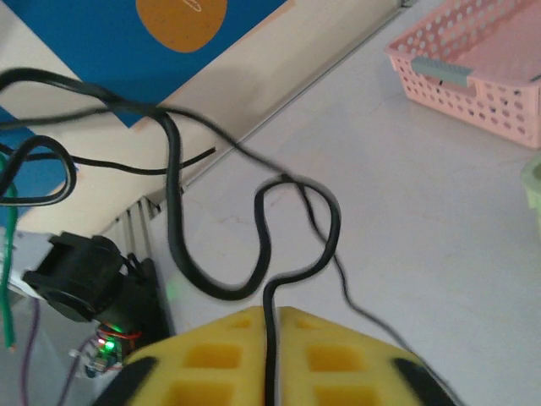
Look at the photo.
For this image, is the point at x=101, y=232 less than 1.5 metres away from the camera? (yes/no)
Yes.

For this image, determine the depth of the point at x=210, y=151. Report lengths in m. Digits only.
0.721

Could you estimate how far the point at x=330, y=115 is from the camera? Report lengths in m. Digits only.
0.539

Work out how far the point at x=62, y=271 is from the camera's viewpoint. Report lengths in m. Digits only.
0.351

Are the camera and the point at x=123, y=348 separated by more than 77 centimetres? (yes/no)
No.

